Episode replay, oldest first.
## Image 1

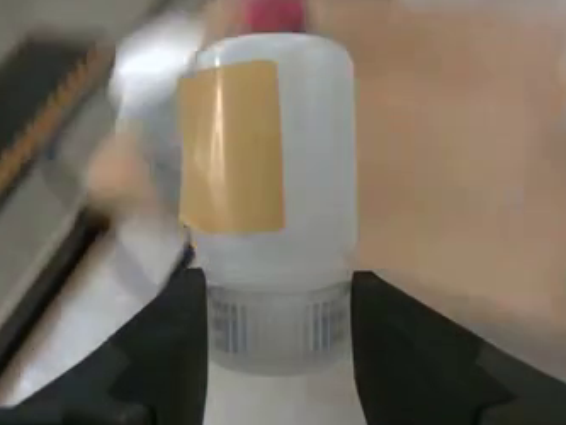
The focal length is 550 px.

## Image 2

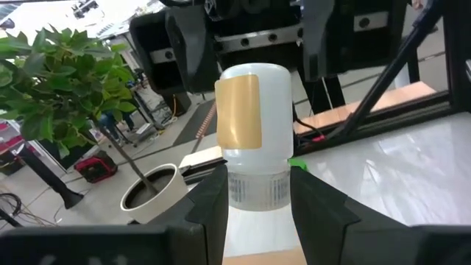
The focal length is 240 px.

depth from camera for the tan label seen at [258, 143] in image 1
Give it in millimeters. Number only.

100

